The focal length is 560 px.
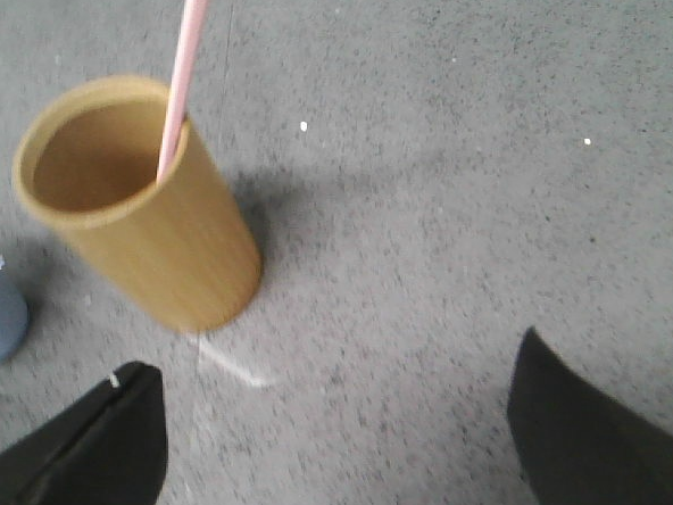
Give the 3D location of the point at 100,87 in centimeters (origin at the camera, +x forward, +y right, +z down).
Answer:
(26.7, -11.3, -7.9)

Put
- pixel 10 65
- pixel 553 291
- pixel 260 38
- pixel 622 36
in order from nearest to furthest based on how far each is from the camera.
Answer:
1. pixel 553 291
2. pixel 622 36
3. pixel 260 38
4. pixel 10 65

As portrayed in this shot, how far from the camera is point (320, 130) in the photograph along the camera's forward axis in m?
0.406

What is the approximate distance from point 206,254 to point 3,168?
0.255 meters

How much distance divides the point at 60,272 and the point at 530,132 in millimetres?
331

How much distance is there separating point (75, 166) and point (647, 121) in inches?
13.62

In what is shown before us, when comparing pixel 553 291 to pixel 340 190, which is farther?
pixel 340 190

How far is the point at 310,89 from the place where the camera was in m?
0.426

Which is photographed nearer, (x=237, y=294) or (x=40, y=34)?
(x=237, y=294)

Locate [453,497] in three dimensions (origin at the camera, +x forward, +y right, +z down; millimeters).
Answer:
(282, 57, 121)

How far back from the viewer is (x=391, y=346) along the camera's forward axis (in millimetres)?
322

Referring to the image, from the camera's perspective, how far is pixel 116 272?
267mm

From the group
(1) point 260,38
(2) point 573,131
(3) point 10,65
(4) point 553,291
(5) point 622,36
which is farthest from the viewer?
(3) point 10,65

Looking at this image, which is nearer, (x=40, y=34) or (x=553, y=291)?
(x=553, y=291)

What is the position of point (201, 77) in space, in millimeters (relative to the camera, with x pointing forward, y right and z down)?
(449, -109, -141)

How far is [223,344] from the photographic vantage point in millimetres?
338

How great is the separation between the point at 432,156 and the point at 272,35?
0.599 feet

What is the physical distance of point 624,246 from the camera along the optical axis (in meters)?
0.330

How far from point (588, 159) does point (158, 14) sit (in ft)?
1.238

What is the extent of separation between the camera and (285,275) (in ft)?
1.161

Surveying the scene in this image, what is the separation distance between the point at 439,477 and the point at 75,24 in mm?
484

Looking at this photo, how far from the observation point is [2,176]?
0.432m

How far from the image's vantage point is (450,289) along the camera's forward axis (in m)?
0.333
